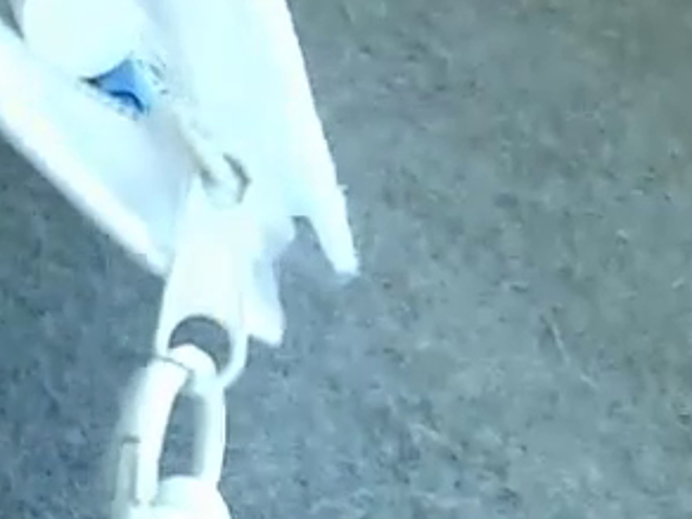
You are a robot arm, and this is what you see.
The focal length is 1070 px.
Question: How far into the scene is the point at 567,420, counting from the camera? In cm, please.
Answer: about 28.7 centimetres

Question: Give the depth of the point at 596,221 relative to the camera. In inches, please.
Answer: about 13.4 inches

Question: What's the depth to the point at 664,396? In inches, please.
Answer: about 12.0 inches

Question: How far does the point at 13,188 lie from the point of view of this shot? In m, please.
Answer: about 0.272 metres

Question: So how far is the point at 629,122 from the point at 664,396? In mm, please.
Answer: about 109 millimetres

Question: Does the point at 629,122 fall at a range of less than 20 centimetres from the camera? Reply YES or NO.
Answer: NO

